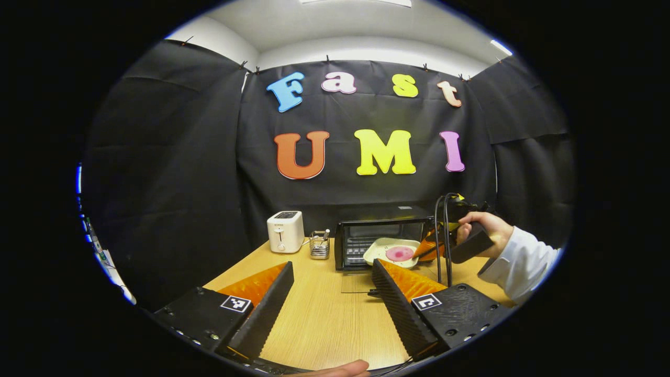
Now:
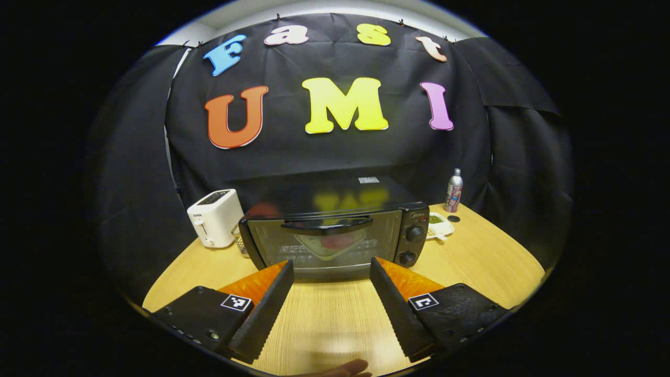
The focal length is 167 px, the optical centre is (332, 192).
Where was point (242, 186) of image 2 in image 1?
[304, 210]
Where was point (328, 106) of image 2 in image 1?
[373, 154]
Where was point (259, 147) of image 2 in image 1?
[320, 182]
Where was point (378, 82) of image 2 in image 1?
[409, 134]
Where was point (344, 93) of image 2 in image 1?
[385, 144]
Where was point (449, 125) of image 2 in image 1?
[461, 167]
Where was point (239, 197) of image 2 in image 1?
[303, 218]
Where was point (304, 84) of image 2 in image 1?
[356, 134]
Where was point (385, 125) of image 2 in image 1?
[413, 170]
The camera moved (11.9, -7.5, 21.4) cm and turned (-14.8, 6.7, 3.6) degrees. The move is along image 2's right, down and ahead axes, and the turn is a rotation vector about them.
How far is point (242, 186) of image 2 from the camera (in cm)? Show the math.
Same point in image 1: (304, 210)
Lens distortion: too large to triangulate
Estimated depth ≈ 62.1 cm
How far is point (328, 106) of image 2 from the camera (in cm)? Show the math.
Same point in image 1: (373, 154)
Lens distortion: too large to triangulate
Estimated depth ≈ 55.6 cm
